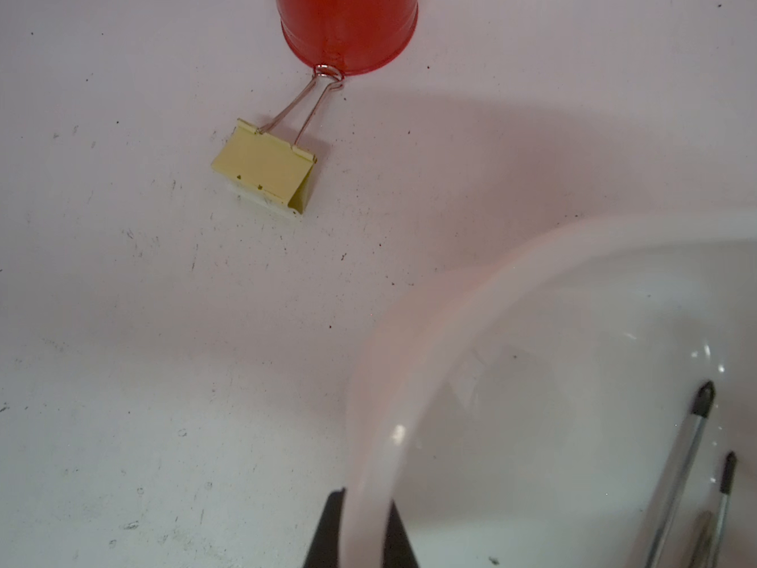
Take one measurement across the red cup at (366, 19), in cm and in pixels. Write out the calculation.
Actual span ≈ 8.4 cm
Edges: (281, 19), (416, 19)
Span in pixels = 416 - 281 = 135 px
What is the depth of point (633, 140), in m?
0.23
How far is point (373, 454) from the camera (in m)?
0.07
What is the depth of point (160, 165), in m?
0.24
